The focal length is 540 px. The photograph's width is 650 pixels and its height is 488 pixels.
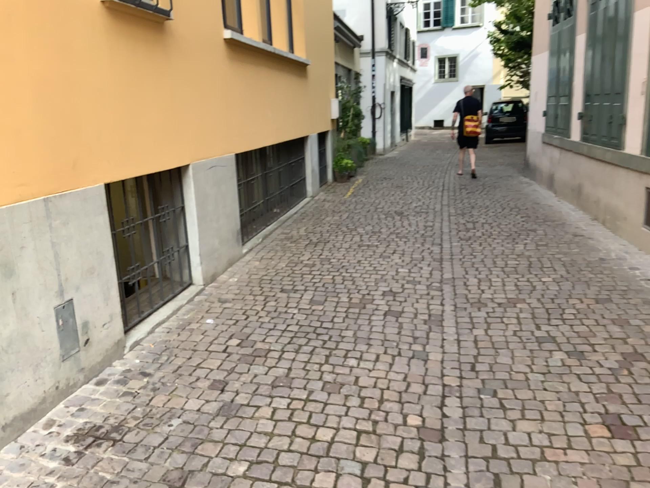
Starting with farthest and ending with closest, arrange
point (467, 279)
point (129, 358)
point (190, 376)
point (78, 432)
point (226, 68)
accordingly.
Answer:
point (226, 68) → point (467, 279) → point (129, 358) → point (190, 376) → point (78, 432)

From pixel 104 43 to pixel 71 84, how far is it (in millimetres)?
418

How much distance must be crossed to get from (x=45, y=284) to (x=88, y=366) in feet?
1.91

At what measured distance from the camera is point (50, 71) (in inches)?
105

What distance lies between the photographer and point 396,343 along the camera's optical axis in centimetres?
344

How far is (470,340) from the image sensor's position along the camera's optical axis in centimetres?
345

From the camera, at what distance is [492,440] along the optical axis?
2.45 m

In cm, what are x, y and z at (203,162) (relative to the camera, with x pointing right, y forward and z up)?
(-96, 448, 67)

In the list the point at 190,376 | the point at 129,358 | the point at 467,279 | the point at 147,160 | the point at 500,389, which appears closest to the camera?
the point at 500,389

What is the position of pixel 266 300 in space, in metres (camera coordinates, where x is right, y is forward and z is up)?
(-0.41, 4.20, -0.43)

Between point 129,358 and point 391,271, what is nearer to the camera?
point 129,358

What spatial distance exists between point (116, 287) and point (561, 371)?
2.60 m

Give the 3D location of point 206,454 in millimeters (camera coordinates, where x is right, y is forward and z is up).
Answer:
(-494, 2361, -913)

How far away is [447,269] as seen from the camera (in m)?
4.88

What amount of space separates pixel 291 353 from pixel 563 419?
60.0 inches

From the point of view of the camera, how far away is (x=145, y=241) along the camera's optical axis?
3.76 metres

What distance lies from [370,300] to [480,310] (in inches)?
31.8

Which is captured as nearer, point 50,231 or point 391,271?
point 50,231

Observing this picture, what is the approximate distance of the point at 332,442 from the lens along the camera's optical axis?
2.44 m

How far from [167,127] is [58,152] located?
4.03 ft

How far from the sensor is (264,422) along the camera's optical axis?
8.55 ft

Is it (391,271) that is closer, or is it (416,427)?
(416,427)

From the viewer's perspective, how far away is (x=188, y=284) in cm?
445
